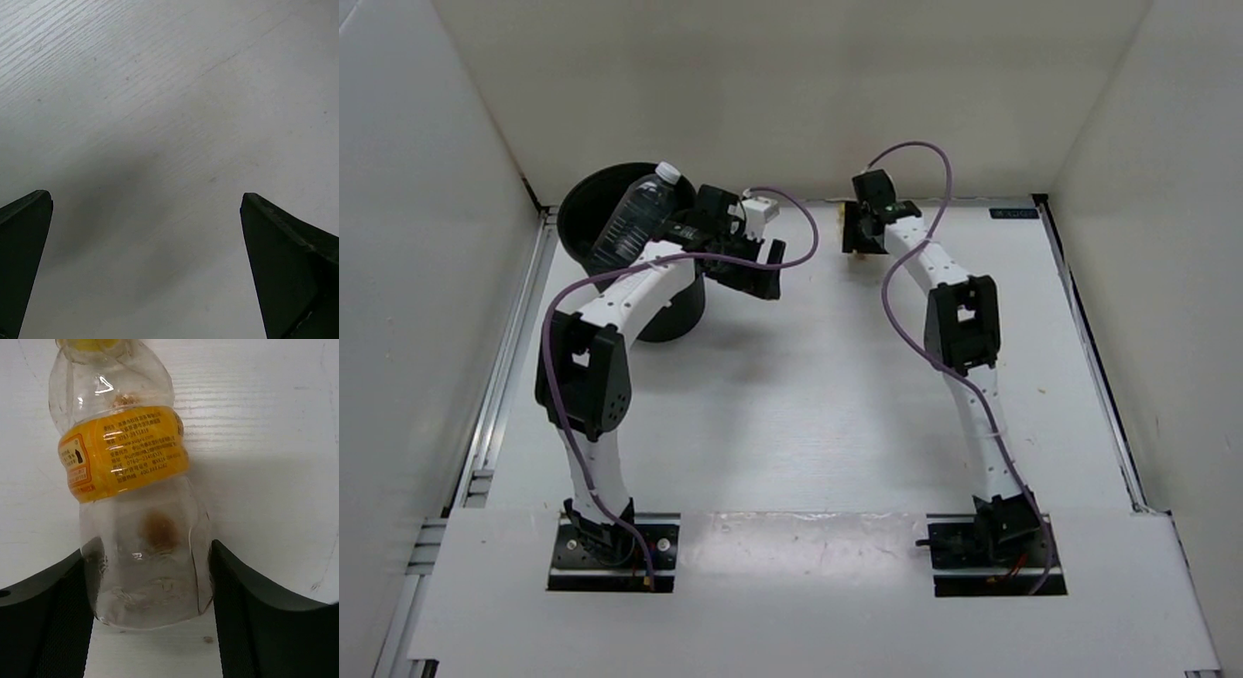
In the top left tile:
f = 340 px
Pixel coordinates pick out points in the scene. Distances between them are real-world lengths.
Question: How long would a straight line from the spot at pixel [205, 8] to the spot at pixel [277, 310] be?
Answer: Around 8.8 inches.

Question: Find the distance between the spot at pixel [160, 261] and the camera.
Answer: Around 11.6 inches.

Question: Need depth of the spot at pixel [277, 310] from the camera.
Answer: Around 4.2 inches.

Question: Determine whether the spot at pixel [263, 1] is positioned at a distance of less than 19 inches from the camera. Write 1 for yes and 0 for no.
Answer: 1

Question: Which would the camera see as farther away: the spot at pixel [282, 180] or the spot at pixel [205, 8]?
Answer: The spot at pixel [282, 180].

